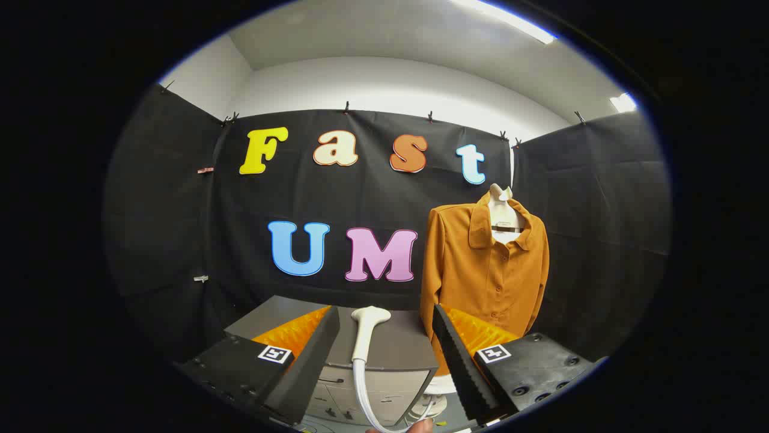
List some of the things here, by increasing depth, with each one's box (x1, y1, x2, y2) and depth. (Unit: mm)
- orange shirt: [420, 192, 549, 376], 466 mm
- white clothes hanger: [488, 183, 526, 244], 485 mm
- yellow letter F: [239, 127, 288, 174], 815 mm
- blue letter U: [268, 221, 330, 276], 875 mm
- cream letter a: [313, 130, 358, 166], 935 mm
- pink letter M: [345, 228, 417, 282], 976 mm
- black curtain: [211, 110, 511, 310], 1052 mm

